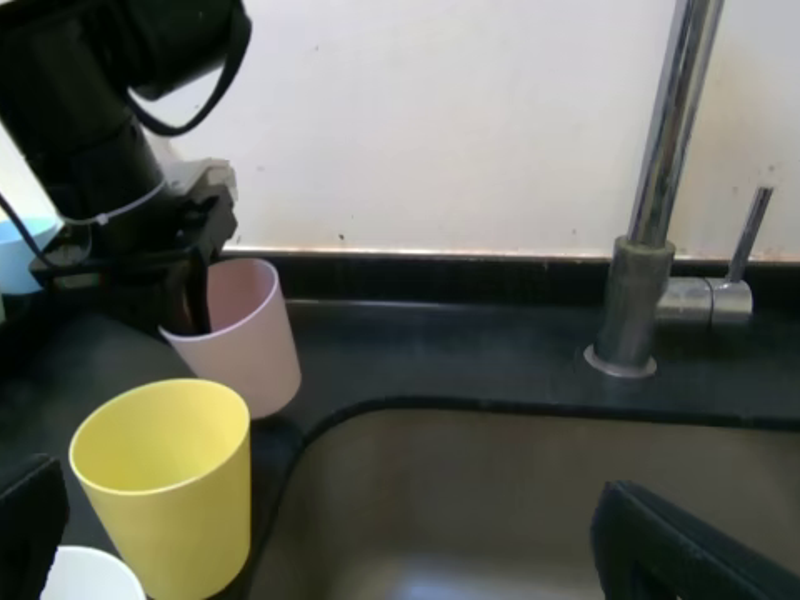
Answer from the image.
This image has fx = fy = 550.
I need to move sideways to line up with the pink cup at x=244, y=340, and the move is 5.0 centimetres to the left.
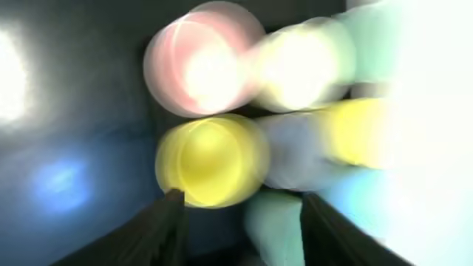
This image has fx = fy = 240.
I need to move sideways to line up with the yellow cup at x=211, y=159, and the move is 2.4 centimetres to the left.
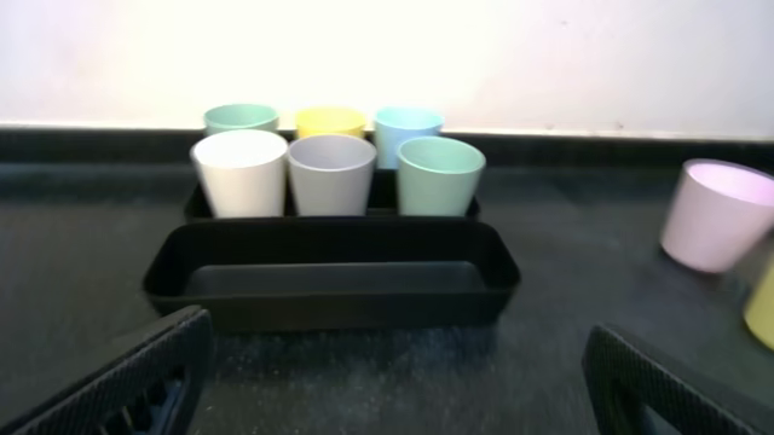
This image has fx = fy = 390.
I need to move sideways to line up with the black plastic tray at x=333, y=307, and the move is 4.0 centimetres to the left.
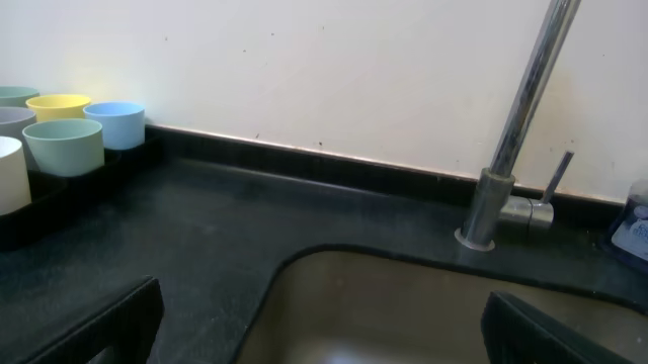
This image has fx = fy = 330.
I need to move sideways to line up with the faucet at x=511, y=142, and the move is 20.7 centimetres to the right.
